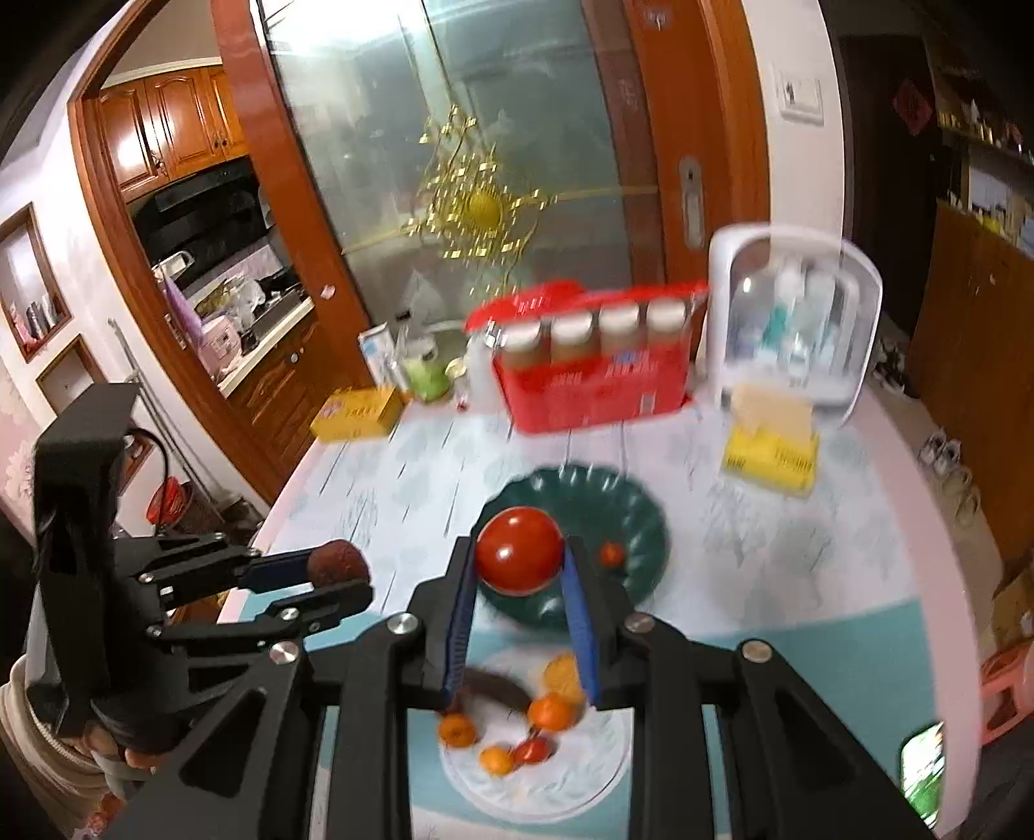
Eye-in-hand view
(1) Which one is less deep in the scene, the dark green scalloped plate at 598,506 or the red tomato at 518,552?
(a) the red tomato
(b) the dark green scalloped plate
Solution: (a)
(2) Could you estimate how far the wrinkled fruit at 457,733 is from the camera?
(a) 54.1 centimetres
(b) 30.9 centimetres
(c) 94.7 centimetres
Solution: (b)
(3) What's the grasp width for the red tomato at 518,552?
(a) 0.8 centimetres
(b) 2.6 centimetres
(c) 4.7 centimetres
(d) 1.5 centimetres
Solution: (b)
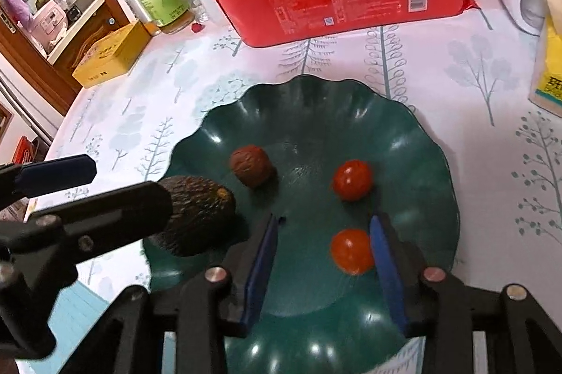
(4) Which one is less deep in the scene, the yellow tissue box at 111,57 or the dark green wavy plate at 323,329?
(a) the dark green wavy plate
(b) the yellow tissue box
Solution: (a)
(5) Could you estimate how far the red tomato at 351,181 is from the camera?
(a) 18.5 centimetres
(b) 86.6 centimetres
(c) 40.0 centimetres
Solution: (a)
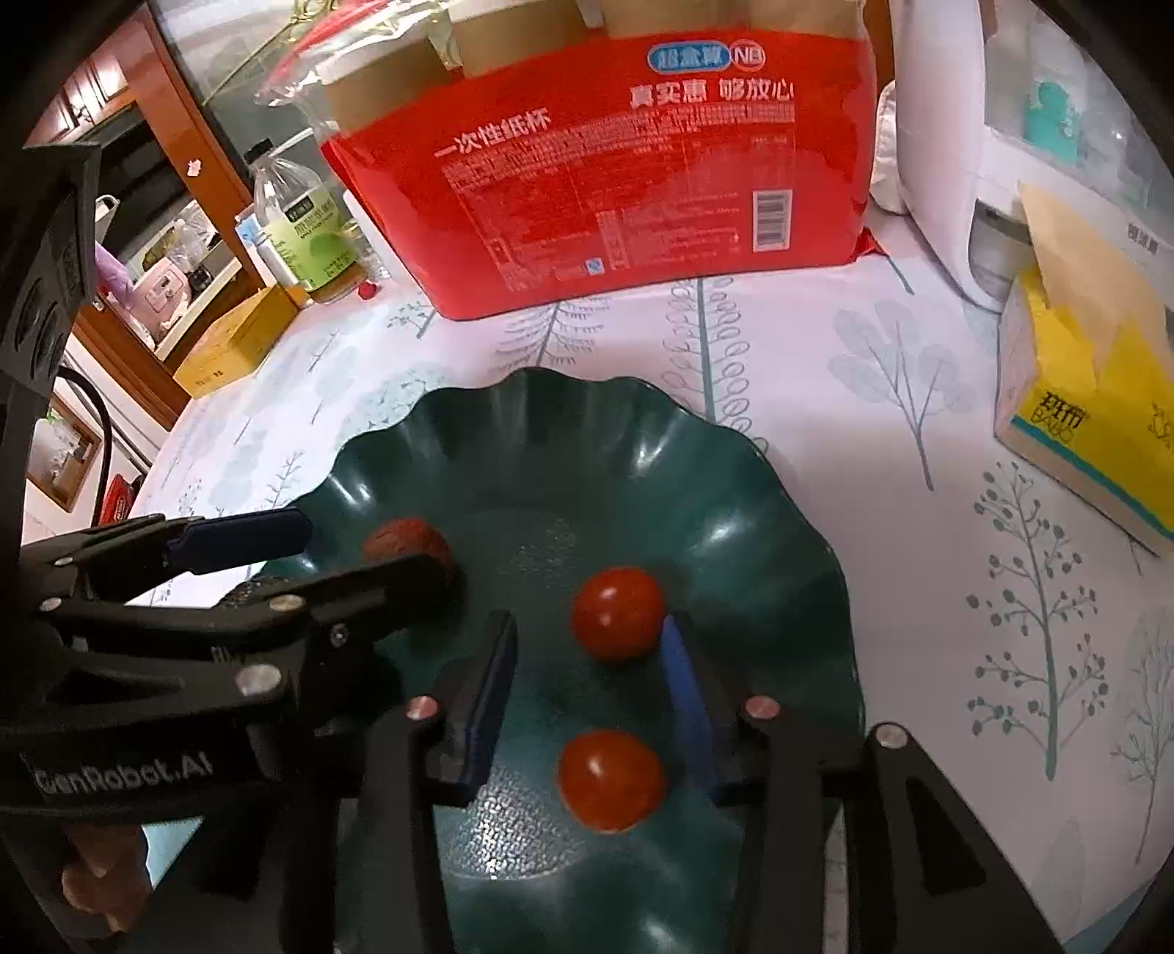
(6) Which one is less deep in the scene, the yellow tissue box at 238,343 or the dark green wavy plate at 548,478?
(a) the dark green wavy plate
(b) the yellow tissue box
Solution: (a)
(7) Could you estimate how far the large red paper-cup package at 532,153 is from the camera?
(a) 6.0 centimetres
(b) 15.5 centimetres
(c) 9.6 centimetres
Solution: (b)
